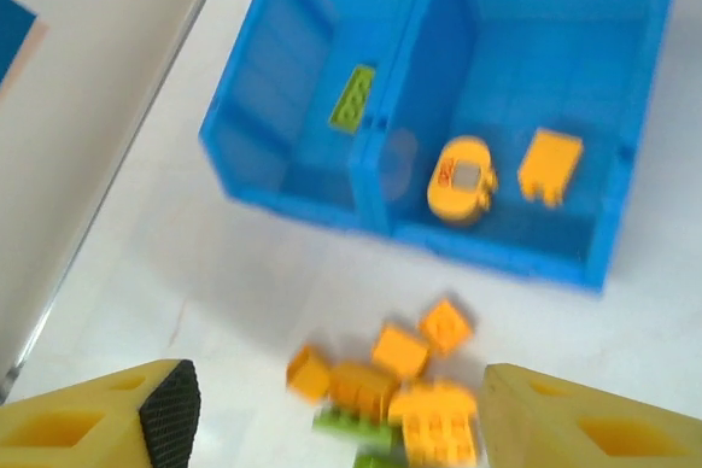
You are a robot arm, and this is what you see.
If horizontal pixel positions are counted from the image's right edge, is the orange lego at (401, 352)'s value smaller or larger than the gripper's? Smaller.
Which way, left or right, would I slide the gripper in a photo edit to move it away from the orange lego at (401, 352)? Left.
